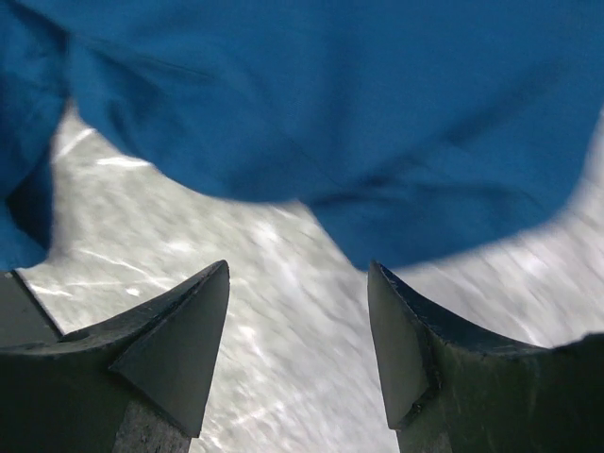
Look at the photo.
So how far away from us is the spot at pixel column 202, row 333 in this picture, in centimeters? around 11.2 centimeters
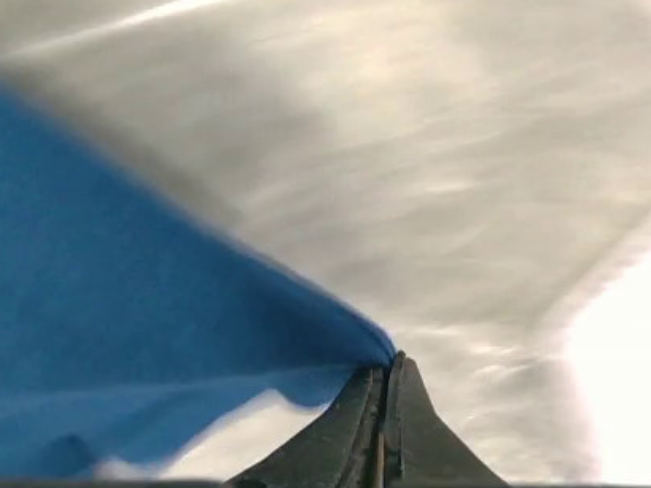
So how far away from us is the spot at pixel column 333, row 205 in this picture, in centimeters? around 25.3 centimeters
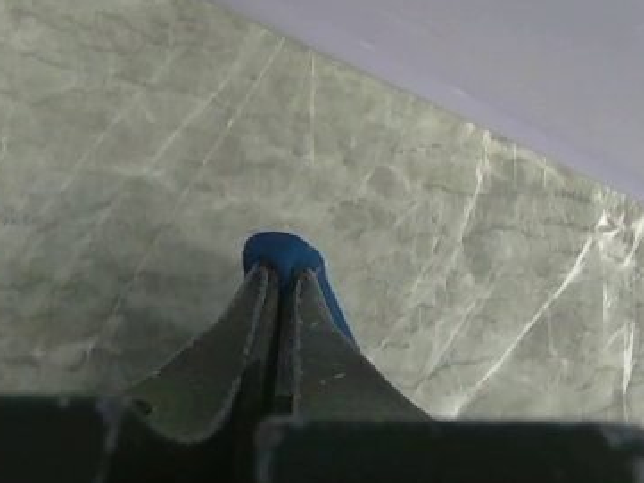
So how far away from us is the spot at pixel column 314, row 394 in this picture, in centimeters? around 8.2 centimeters
